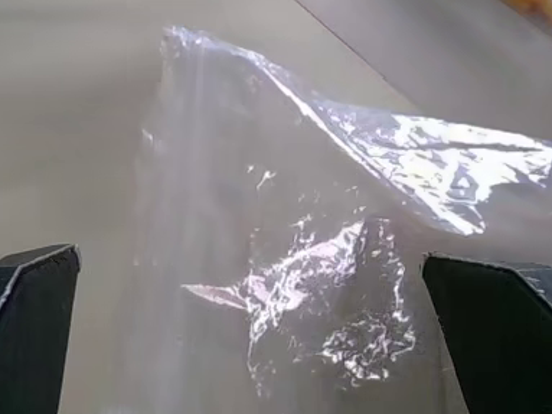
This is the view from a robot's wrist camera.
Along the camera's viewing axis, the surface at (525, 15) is 36.7 centimeters out.
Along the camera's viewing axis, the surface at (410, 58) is 31.2 centimeters out.
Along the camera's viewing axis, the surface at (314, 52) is 29.7 centimeters out.
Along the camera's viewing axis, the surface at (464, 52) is 32.5 centimeters out.
